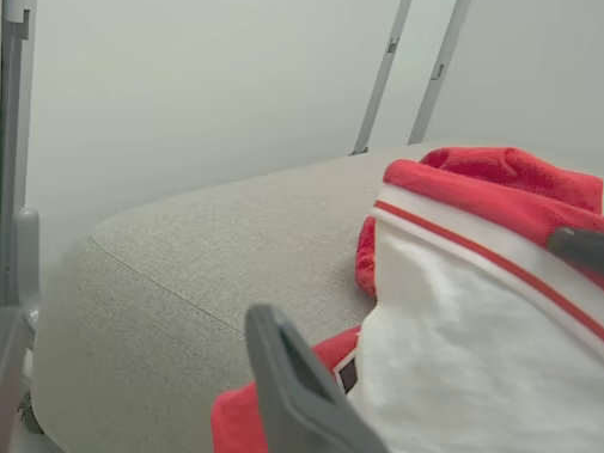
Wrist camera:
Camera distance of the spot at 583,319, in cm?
22.2 cm
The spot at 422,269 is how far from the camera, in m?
0.254 m
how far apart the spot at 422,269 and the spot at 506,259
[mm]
31 mm
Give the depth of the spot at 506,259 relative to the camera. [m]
0.238 m
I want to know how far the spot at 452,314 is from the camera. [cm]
24.1 cm
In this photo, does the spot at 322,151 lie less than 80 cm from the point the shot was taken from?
no
